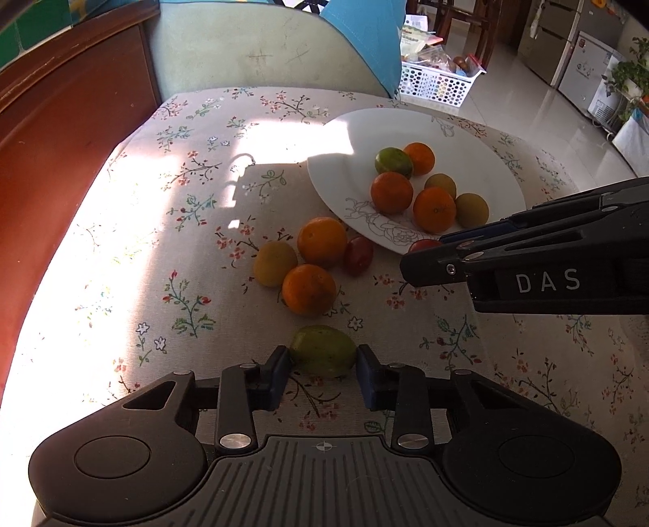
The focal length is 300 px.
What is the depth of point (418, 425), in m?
0.067
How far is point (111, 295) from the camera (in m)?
0.181
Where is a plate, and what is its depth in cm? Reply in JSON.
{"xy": [343, 172], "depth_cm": 23.9}
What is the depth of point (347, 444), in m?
0.060
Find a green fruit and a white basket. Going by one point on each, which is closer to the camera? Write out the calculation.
Green fruit: pixel (321, 350), depth: about 14.3 cm
White basket: pixel (420, 81), depth: about 98.4 cm
Compare the depths: 14.3 < 98.4
Closer: green fruit
